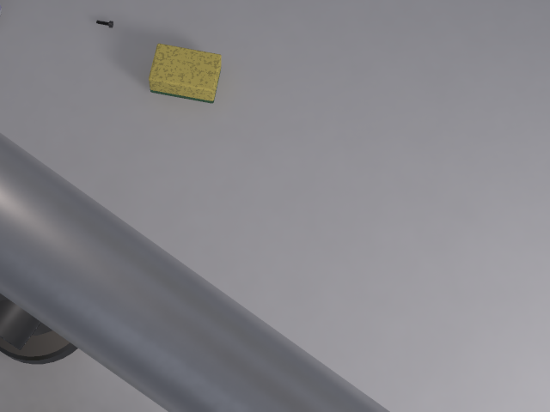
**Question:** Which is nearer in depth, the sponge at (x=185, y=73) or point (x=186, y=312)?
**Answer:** point (x=186, y=312)

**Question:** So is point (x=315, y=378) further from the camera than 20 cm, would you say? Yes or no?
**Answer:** yes

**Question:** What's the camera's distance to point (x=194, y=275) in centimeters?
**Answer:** 46.6 cm

